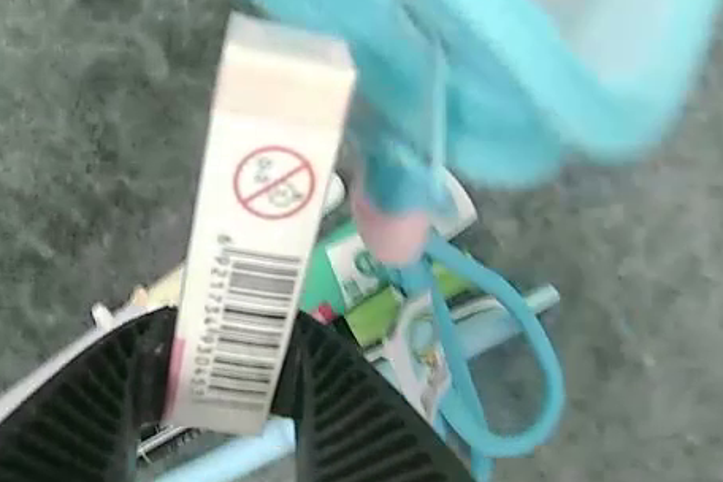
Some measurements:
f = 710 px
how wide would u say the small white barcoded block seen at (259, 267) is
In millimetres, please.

roughly 18 millimetres

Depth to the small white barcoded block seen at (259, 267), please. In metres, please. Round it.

The small white barcoded block seen at (259, 267) sits about 0.11 metres away.

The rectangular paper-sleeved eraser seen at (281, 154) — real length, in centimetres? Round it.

That's around 7 centimetres.

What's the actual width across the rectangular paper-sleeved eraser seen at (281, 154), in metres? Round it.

About 0.02 metres.

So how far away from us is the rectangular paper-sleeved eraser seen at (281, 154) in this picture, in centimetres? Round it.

The rectangular paper-sleeved eraser seen at (281, 154) sits about 10 centimetres away.

